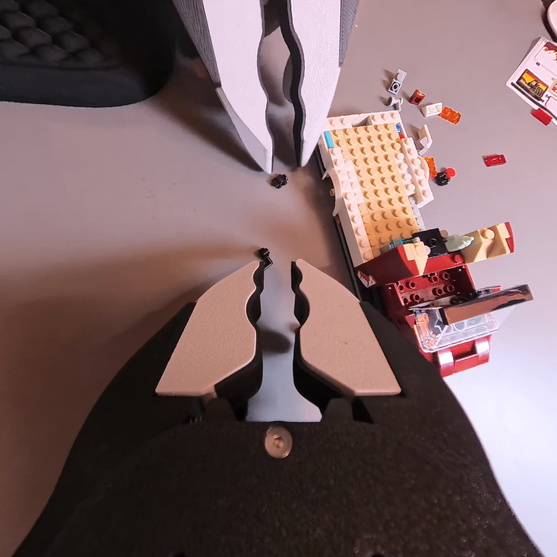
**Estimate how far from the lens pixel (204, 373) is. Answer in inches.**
~2.7 inches

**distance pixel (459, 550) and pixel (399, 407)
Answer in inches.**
~1.0 inches

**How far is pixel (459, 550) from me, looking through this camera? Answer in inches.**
~1.5 inches

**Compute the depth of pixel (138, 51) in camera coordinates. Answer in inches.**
~6.1 inches

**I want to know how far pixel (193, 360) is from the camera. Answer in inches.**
~2.8 inches

